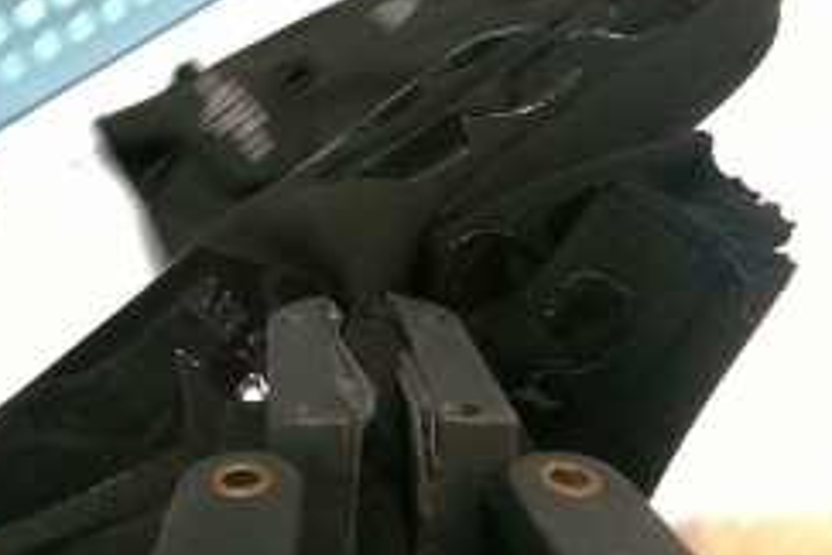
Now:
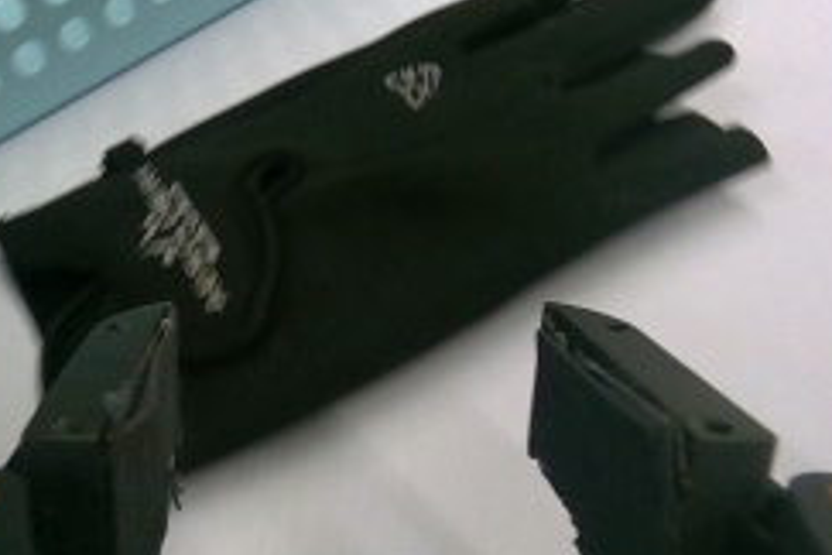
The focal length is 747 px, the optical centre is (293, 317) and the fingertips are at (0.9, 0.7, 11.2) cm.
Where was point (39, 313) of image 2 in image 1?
[135, 176]
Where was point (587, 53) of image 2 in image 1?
out of view
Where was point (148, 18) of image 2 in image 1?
out of view
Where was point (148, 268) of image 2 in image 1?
[208, 138]
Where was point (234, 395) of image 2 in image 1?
[274, 209]
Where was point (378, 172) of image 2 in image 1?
[372, 65]
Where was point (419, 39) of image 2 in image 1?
out of view
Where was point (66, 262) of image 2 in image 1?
[152, 138]
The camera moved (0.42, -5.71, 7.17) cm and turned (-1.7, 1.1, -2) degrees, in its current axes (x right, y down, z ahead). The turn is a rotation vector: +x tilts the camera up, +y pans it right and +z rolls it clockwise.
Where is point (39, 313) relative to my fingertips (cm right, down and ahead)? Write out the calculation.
In image 1: (135, 176)
Lens distortion: small
Without the rotation = (135, 176) rotated by (1.7, -1.1, 2) degrees = (124, 147)
Shift in y = 147 - 313 = -166 px
Pixels from centre = 147 - 317 = -170 px
Depth = (focal length · move down - pixels from centre · move ahead) / shift = (747 · (-5.71) - (-170) · 7.17) / (-166) = (-4265.37 - (-1218.9)) / (-166) = -3046.47 / (-166) = 18.4 cm
Right of the camera = (x - centre x) · depth / focal length = (39 - 293) · 18.4 / 747 = -6.3 cm
Down from the camera = (y - centre y) · depth / focal length = (313 - 317) · 18.4 / 747 = -0.1 cm
Offset = (right, down, depth) - fingertips = (-6.3, -0.1, 18.4) - (0.9, 0.7, 11.2) = (-7.2, -0.8, 7.2) cm
Would closing now pinch that exact spot? no
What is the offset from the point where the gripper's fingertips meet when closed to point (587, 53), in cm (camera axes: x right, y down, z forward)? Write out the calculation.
In image 1: out of view, so can't triangulate
Depth by eye ≈ 20.3 cm
Right of the camera = (x - centre x) · depth / focal length = (587 - 293) · 20.3 / 747 = 8.0 cm
Down from the camera = (y - centre y) · depth / focal length = (53 - 317) · 20.3 / 747 = -7.2 cm
Offset = (right, down, depth) - fingertips = (8.0, -7.2, 20.3) - (0.9, 0.7, 11.2) = (7.1, -7.9, 9.1) cm
Would closing now pinch that exact spot? no
